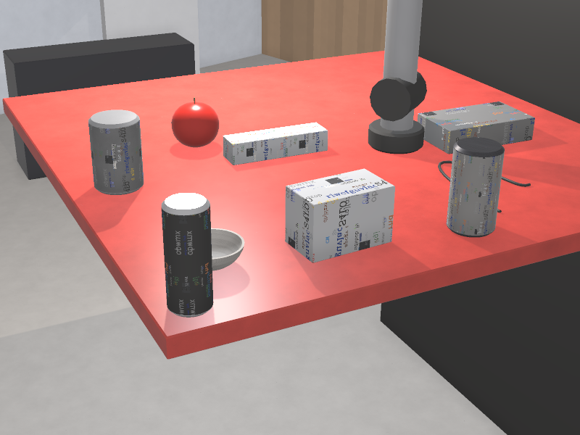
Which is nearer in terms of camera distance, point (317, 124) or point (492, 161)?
point (492, 161)

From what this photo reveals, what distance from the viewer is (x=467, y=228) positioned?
3.874 ft

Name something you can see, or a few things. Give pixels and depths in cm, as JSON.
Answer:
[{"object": "box", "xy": [275, 143], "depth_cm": 143.1}]

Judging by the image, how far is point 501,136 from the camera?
150.3 cm

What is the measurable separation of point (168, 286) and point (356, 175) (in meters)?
0.318

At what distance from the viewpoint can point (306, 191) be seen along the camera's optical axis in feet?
3.675

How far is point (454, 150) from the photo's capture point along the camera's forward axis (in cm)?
116.0

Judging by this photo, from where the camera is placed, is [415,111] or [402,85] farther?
[415,111]

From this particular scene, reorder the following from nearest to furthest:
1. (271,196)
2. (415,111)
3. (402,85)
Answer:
(271,196) → (402,85) → (415,111)

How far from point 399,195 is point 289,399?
0.936 metres

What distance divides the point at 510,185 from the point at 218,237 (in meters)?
0.483

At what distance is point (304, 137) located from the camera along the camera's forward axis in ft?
4.756

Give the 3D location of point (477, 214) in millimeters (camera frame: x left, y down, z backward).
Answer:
(-248, -3, -1170)

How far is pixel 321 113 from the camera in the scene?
1.656m

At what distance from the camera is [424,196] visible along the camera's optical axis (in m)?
1.310

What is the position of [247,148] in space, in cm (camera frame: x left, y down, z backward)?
(6.8, -11.0, -141.4)

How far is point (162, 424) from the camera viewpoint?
6.624ft

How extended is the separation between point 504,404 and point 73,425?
97.6 cm
